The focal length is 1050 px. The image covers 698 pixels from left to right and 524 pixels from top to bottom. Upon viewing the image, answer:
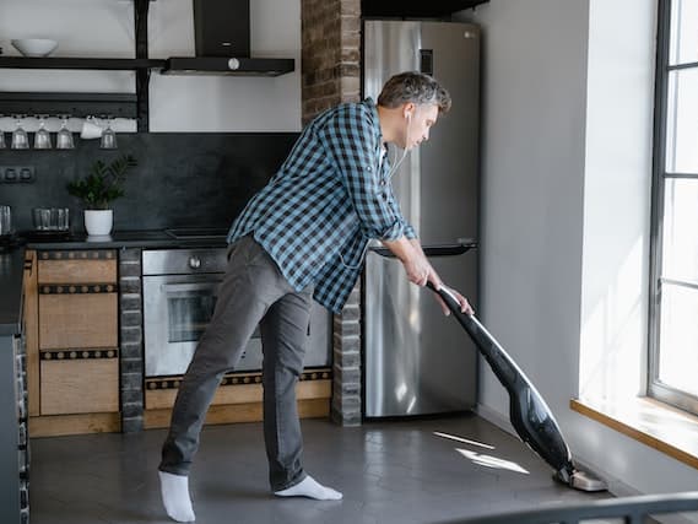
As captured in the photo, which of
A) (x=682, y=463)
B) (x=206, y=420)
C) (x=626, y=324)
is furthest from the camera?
(x=206, y=420)

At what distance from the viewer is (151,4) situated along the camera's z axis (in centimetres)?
492

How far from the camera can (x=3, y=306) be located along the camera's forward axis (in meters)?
2.63

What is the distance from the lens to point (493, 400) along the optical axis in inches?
185

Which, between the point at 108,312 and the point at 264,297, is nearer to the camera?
the point at 264,297

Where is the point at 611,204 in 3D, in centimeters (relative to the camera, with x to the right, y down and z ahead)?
(97, -21, 387)

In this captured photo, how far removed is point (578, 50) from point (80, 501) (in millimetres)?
2410

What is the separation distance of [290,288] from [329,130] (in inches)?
20.9

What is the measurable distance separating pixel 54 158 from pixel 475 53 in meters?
1.99

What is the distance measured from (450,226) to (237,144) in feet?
3.81

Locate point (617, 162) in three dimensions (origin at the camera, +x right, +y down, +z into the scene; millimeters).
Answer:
(989, -366, 3861)

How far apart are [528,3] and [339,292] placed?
62.3 inches

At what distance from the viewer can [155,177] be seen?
5003mm

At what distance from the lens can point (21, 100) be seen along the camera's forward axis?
473 cm

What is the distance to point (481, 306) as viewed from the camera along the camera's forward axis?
15.7ft

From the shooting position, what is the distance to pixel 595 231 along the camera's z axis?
153 inches

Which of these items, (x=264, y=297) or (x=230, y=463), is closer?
(x=264, y=297)

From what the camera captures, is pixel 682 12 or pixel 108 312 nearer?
pixel 682 12

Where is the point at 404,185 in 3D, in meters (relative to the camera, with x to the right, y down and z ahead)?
(0.24, -0.33, 4.53)

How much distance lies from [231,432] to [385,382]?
2.34ft

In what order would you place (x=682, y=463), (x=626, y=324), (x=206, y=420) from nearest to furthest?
(x=682, y=463)
(x=626, y=324)
(x=206, y=420)

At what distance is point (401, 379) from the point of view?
15.3 feet

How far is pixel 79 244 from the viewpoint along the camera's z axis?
437 centimetres
